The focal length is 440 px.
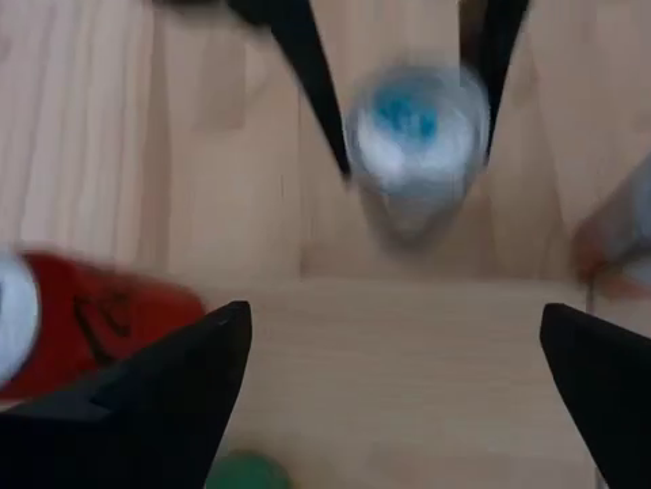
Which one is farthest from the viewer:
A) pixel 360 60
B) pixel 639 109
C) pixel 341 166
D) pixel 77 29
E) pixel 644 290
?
pixel 77 29

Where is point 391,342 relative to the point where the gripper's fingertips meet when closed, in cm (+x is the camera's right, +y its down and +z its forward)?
(2.0, 3.7, 14.7)

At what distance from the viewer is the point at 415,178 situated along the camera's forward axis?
157 mm

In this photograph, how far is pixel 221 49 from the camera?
0.40 meters

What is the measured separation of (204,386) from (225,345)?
0.01 m

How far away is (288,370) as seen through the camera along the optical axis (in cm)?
26.6

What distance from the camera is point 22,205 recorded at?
16.19 inches

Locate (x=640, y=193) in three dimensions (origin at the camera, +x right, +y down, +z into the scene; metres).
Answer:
(0.138, -0.022, 0.180)

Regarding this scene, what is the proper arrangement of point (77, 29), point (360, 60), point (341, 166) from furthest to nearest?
point (77, 29)
point (360, 60)
point (341, 166)

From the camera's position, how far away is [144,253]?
0.36 m

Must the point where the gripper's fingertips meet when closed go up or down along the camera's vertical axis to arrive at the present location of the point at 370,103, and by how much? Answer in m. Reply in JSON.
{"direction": "up", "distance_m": 0.073}

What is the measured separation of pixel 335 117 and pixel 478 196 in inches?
6.58

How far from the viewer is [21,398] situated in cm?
17.8

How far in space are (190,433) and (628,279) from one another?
212 mm

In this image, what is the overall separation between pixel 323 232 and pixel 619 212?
0.630 feet

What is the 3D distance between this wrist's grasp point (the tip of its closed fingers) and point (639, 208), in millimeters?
141

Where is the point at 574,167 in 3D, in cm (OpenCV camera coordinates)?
(17.3, -5.3, 29.1)

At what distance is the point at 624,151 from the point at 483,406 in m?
0.20

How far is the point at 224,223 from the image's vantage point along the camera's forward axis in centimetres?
35.3

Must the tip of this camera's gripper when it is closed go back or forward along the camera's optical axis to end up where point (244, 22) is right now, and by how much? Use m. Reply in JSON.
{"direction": "forward", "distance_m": 0.054}

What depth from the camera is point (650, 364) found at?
0.224ft

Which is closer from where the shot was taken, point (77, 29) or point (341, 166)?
point (341, 166)

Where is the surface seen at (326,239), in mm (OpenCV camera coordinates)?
(1, -4, 327)

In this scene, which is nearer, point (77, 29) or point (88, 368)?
point (88, 368)

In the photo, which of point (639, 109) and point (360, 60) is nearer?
point (639, 109)

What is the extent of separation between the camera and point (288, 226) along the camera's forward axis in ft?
1.11

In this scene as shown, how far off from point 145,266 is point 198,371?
30.5cm
